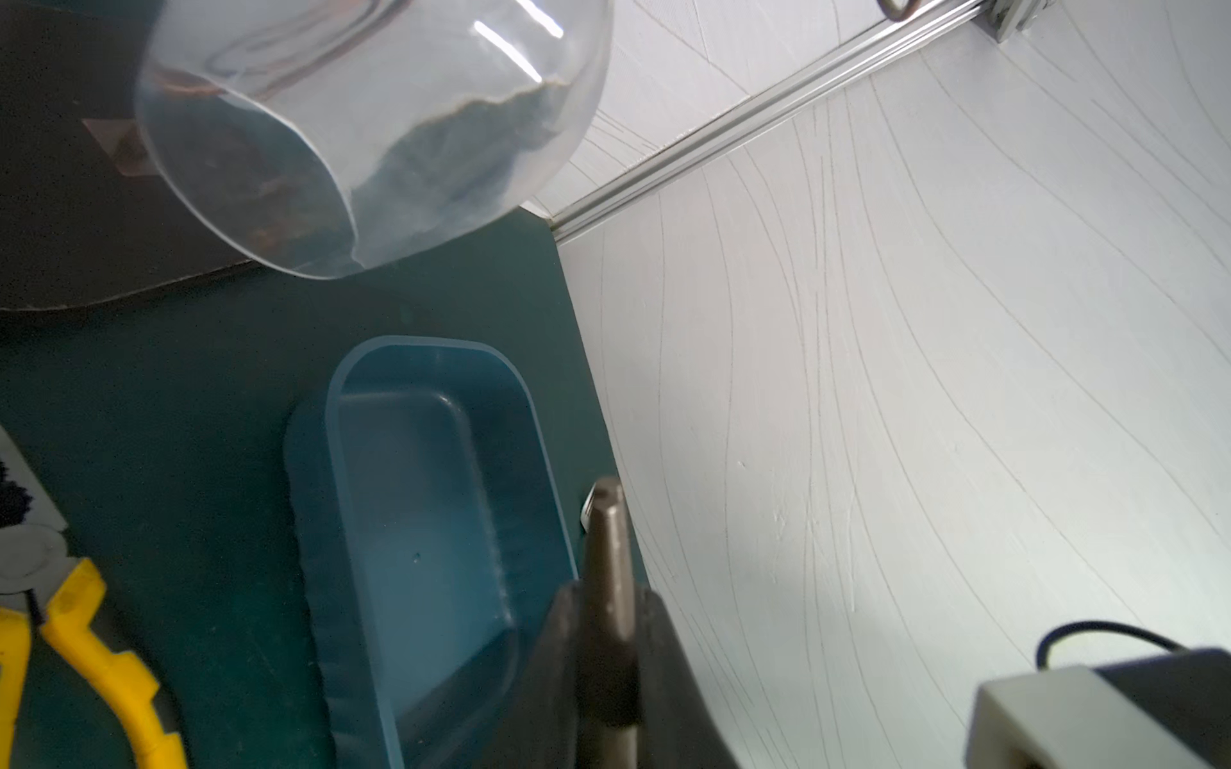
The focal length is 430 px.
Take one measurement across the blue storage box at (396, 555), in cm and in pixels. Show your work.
Physical size ≈ 15.9 cm
Opposite edges: (303, 571), (563, 527)
Size in pixels = √((563 - 303)² + (571 - 527)²) = 264 px
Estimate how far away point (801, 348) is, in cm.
53.8
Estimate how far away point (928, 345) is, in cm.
48.5
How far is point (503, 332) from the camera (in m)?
0.457
